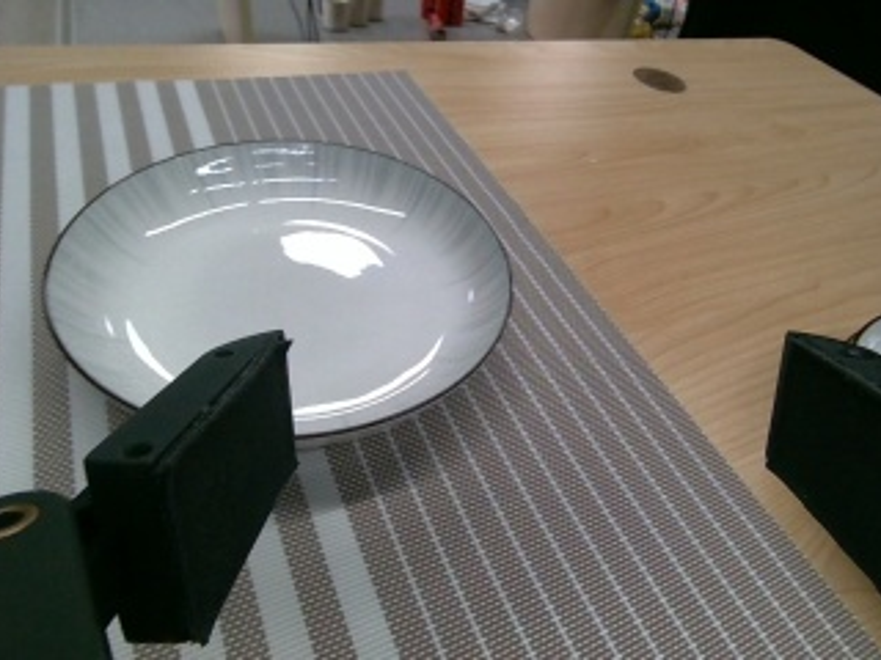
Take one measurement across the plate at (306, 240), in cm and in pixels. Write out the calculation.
Actual size ~ 17.4 cm
Edge pixels: (61, 234), (498, 336)
Size in pixels = sqrt((498 - 61)**2 + (336 - 234)**2) = 449 px
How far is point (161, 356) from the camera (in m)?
0.235
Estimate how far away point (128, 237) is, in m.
0.254
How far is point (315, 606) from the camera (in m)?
0.183
